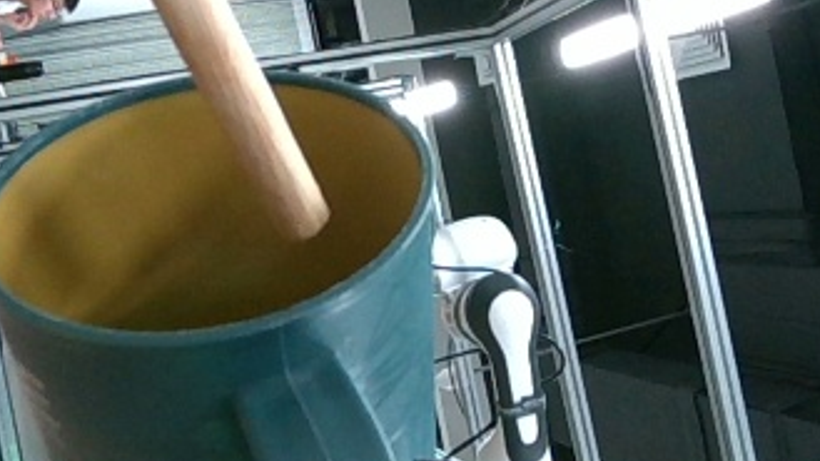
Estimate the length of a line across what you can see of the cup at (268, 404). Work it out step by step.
True size ≈ 5.9 cm
Opposite edges: (33, 404), (432, 404)
Size in pixels = 432 - 33 = 399 px
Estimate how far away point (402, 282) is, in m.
0.133
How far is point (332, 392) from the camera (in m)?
0.127
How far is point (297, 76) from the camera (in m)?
0.180
